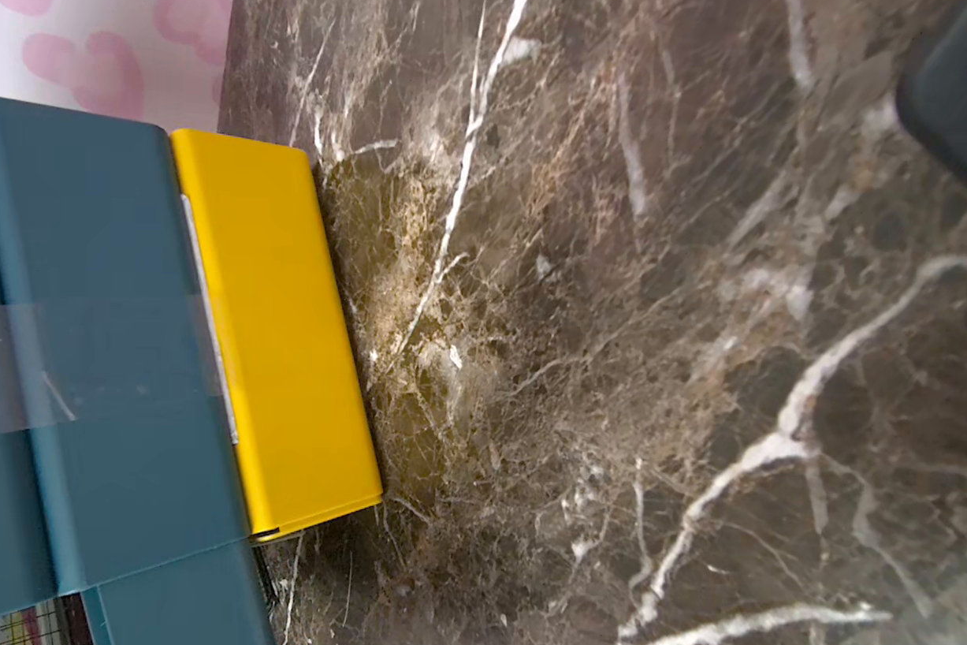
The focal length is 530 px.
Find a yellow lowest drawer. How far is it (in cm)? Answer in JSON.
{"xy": [306, 459], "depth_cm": 27.1}
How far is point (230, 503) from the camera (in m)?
0.247
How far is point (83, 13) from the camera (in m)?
0.385
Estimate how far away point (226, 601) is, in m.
0.244
